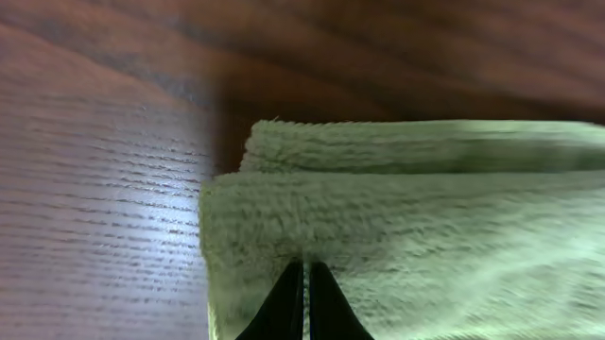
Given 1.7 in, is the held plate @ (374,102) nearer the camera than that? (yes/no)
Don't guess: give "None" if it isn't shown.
None
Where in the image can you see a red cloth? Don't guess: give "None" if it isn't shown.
None
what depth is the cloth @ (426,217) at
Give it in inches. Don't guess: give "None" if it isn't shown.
3.9 in
